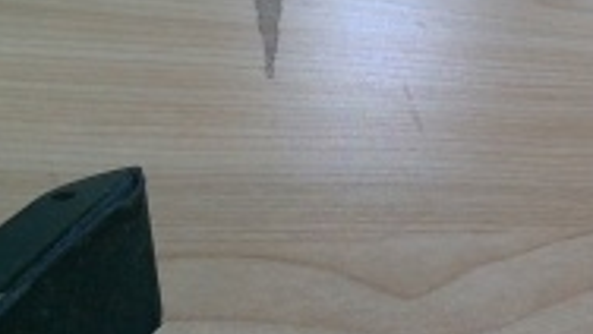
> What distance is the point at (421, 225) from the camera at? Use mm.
148mm, roughly.
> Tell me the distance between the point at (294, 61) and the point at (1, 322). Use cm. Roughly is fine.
Around 12cm, point to point.
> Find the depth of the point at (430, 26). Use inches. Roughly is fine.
8in.
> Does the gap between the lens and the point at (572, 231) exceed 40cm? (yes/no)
No
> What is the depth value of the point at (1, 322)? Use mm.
Somewhere near 68mm.
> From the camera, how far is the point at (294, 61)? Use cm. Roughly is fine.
Approximately 18cm.
